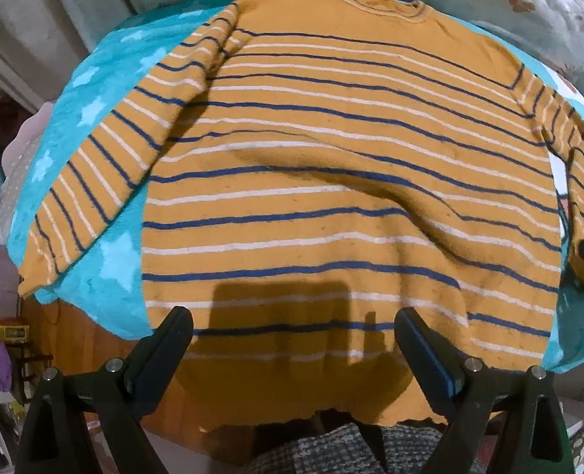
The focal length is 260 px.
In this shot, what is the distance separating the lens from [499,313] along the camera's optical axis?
6.03 inches

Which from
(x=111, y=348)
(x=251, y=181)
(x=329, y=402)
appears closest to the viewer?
(x=329, y=402)

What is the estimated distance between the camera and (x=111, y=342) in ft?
3.047

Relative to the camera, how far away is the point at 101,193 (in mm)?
210

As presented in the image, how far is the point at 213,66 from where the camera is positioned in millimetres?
228

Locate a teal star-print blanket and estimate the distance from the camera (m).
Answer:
[98, 89], 0.261 m

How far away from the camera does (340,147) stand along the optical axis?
19.8 cm

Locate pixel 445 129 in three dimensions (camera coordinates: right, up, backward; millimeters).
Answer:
(144, 100, -200)

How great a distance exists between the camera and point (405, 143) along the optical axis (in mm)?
197

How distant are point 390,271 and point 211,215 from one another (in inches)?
5.40

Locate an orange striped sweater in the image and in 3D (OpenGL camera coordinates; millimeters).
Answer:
[340, 153], at (34, 59, -178)

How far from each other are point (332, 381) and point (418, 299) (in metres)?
0.082

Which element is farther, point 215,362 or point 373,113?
point 373,113

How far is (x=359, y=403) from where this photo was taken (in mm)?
159

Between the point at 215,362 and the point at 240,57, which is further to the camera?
the point at 240,57

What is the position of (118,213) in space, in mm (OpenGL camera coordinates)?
(-166, 22, -210)

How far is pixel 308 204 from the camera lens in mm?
191

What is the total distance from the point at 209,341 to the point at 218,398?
0.154 feet

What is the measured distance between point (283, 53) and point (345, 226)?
205 millimetres
